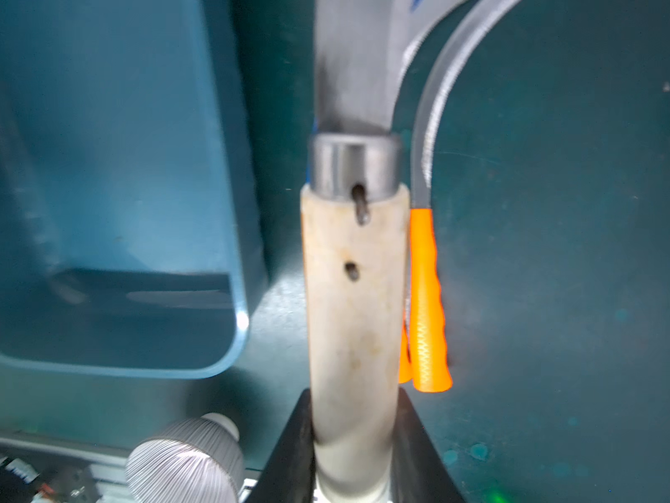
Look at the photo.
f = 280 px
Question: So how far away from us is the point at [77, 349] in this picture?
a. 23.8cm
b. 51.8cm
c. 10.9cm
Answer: a

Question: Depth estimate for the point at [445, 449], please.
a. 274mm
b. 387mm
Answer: a

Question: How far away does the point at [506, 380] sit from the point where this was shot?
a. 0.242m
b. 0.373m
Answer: a

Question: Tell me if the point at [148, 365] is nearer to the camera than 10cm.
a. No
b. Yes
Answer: a

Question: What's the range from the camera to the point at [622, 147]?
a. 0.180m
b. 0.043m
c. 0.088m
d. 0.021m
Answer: a

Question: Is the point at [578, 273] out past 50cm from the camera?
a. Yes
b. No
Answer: b

